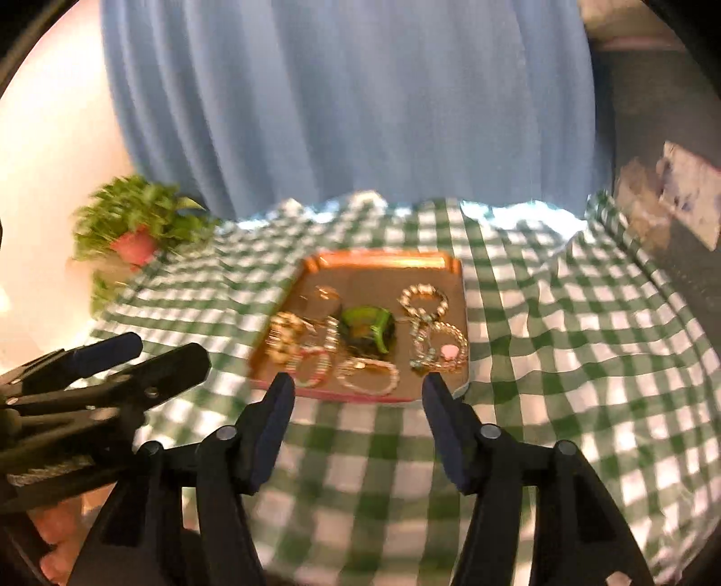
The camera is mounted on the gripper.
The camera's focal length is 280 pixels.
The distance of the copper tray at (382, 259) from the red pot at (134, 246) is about 0.636 m.
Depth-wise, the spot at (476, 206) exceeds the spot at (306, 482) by 0.294 m.
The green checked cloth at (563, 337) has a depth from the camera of 0.261 m.
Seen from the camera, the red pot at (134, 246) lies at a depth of 0.535 m.
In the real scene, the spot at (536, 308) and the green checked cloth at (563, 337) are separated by 0.056 m, point to point.
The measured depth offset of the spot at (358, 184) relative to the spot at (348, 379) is 0.329 m.
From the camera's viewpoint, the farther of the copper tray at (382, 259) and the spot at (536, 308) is the copper tray at (382, 259).
